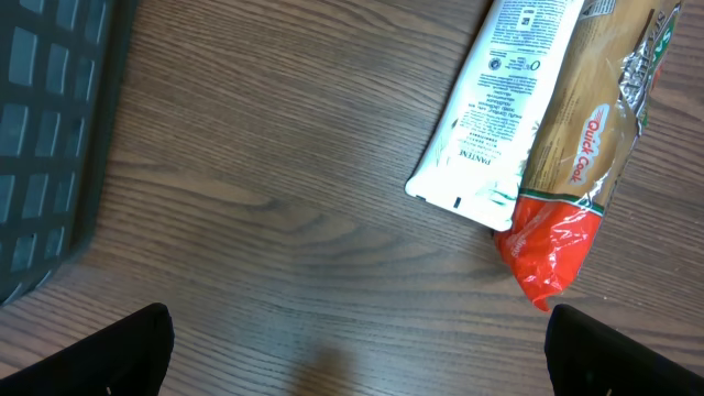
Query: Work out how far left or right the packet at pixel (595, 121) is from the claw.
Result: 143mm right
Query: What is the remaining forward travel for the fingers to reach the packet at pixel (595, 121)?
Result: 137mm
